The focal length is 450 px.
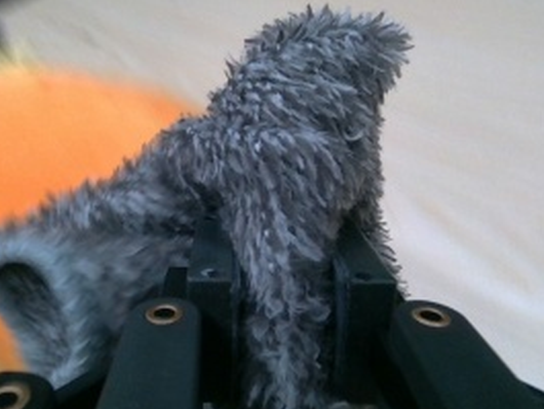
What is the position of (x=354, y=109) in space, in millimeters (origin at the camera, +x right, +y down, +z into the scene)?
(15, -18, 87)

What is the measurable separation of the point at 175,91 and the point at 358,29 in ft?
0.802

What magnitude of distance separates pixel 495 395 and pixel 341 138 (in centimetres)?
4.9

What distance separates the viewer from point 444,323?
70 mm

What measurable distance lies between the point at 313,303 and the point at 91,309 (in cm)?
4.3

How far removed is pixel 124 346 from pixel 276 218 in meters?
0.034

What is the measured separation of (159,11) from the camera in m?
0.411

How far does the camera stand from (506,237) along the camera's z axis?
20.4cm

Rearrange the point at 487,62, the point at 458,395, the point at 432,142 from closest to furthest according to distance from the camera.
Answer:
1. the point at 458,395
2. the point at 432,142
3. the point at 487,62

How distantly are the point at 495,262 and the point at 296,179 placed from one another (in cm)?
14.9

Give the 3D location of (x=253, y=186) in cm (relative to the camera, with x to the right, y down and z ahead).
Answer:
(-0.4, -0.3, 8.1)

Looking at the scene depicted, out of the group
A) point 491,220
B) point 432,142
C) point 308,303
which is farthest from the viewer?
point 432,142

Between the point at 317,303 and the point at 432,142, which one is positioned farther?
the point at 432,142

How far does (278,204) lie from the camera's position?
3.16 inches

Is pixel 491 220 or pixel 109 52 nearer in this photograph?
pixel 491 220

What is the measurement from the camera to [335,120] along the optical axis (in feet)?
0.281

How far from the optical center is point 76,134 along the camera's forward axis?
124 mm

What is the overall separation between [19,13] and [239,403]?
0.530 meters

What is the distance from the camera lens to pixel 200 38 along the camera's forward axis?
1.191ft

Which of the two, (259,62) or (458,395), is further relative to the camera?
(259,62)

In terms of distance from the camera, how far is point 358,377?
7.7 cm

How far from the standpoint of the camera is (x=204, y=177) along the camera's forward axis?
3.39 inches

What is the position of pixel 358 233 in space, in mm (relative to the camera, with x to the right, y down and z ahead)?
(17, 6, 90)
